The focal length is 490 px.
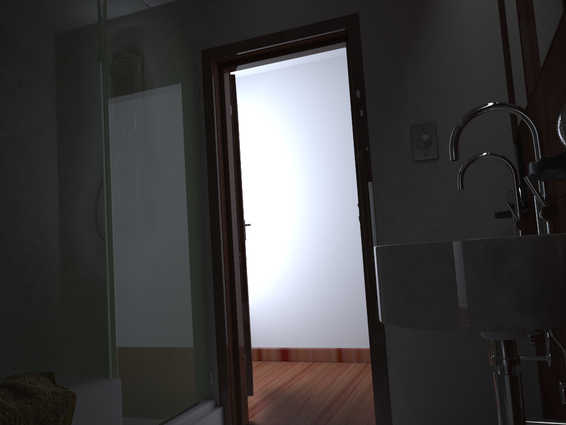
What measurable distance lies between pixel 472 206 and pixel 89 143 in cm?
161

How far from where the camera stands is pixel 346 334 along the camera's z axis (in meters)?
3.87

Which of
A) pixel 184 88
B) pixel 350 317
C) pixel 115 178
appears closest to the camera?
pixel 115 178

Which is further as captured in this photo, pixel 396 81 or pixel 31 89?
pixel 396 81

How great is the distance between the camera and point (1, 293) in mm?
2063

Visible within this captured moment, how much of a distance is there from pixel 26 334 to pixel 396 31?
208 centimetres

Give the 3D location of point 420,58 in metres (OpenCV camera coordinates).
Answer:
(0.63, -0.70, 2.23)

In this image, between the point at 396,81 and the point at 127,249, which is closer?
the point at 127,249

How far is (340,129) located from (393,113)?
5.73 ft

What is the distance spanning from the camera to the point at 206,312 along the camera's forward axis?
2.54 metres

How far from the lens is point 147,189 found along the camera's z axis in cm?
216

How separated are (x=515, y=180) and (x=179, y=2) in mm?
2041

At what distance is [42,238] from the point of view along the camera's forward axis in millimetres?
2001

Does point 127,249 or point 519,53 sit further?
point 127,249

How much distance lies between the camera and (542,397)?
1.92 meters

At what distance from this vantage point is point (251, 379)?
262 centimetres

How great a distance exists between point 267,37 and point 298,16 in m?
0.18

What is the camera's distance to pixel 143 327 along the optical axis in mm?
2047

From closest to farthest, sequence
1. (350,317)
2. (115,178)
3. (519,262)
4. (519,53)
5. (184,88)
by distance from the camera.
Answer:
(519,262) → (519,53) → (115,178) → (184,88) → (350,317)

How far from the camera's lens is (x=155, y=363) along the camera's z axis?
2102mm

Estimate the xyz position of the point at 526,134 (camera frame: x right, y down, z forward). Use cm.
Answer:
(80, -26, 162)

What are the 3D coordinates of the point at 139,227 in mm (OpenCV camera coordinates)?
(-610, 62, 2086)

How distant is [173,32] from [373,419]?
222cm
